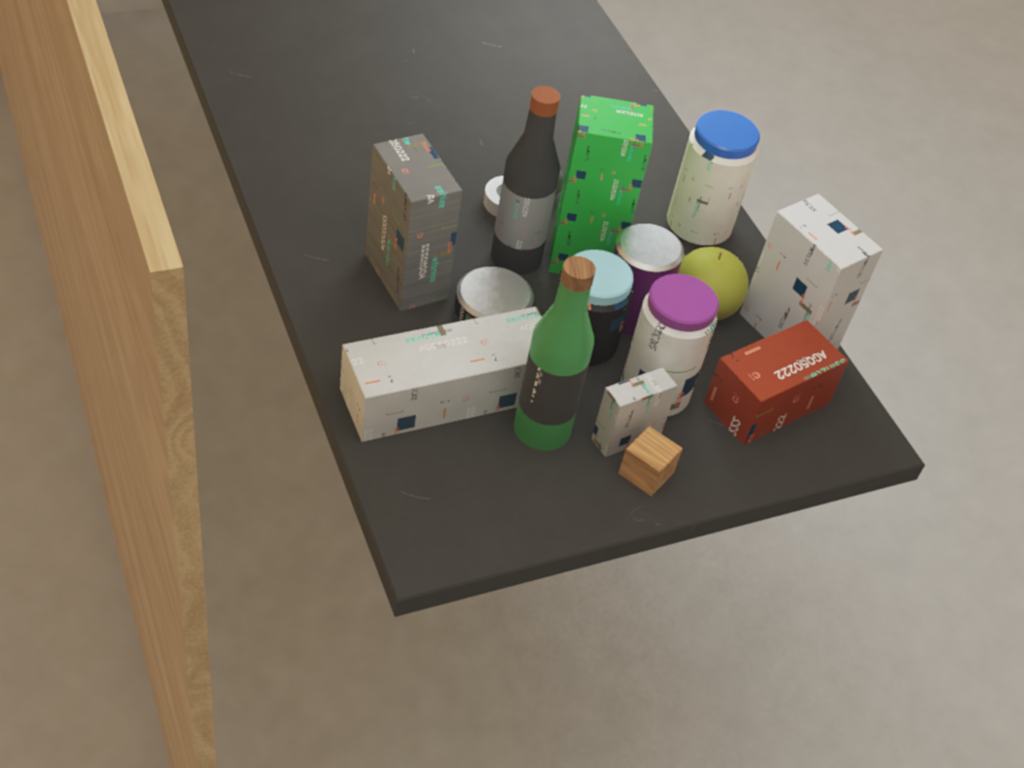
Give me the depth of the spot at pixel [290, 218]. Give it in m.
1.57 m
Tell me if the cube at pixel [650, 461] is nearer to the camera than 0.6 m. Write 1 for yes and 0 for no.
0
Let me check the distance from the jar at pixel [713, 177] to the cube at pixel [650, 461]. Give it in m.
0.38 m
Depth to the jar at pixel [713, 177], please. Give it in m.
1.55 m
